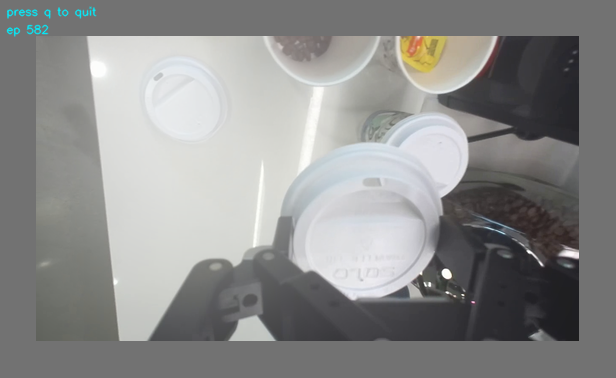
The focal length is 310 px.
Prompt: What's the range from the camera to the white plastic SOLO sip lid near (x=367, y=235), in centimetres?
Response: 15.8

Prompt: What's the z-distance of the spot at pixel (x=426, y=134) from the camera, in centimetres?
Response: 28.1

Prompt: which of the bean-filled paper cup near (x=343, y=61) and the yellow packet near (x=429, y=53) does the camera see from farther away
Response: yellow packet

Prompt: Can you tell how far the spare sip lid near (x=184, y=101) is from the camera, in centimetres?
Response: 32.5

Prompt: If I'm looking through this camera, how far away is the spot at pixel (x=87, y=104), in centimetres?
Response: 112.2

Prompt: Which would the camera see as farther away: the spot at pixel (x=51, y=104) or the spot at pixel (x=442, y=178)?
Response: spot at pixel (x=51, y=104)

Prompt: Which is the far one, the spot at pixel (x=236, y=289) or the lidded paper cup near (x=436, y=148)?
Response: lidded paper cup near (x=436, y=148)

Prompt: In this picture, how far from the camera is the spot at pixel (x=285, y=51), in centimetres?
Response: 31.8

